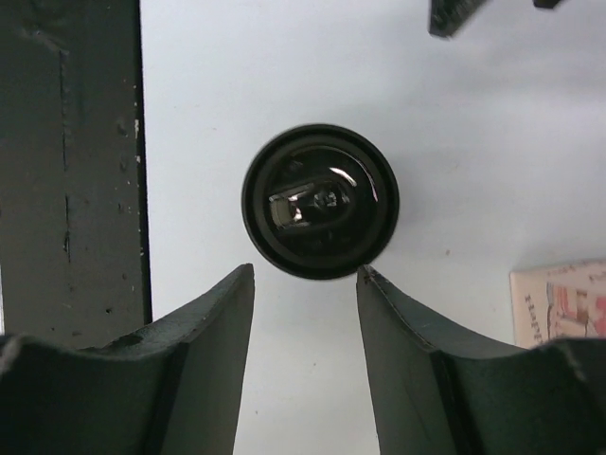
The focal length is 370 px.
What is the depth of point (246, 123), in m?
0.302
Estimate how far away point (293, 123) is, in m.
0.301
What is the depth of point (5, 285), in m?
0.306
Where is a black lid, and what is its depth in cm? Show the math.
Pixel: (320, 198)
Edges: (241, 201), (398, 201)
Size in pixels = 398 − 241 = 157 px
Real size ≈ 8.5 cm
Depth = focal length × real size / size in pixels = 370 × 8.5 / 157 = 20.0 cm
